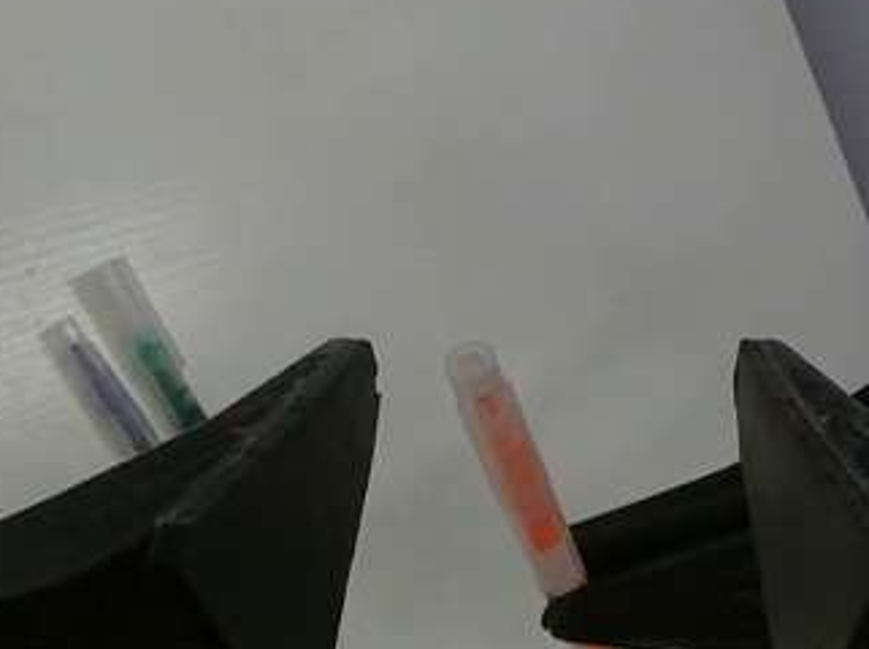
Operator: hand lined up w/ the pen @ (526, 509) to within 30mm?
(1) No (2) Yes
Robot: (1) No
